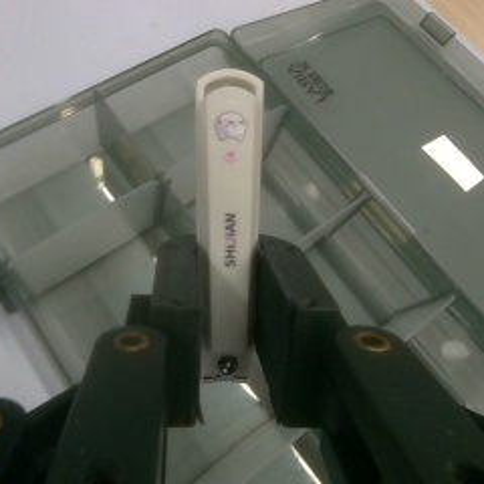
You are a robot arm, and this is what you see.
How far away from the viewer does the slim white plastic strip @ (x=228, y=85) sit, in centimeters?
Depth: 8.2 centimeters.
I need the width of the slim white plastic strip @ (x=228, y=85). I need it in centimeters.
About 1.1 centimeters across.
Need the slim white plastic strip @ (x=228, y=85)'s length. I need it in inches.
My estimate is 2.5 inches.
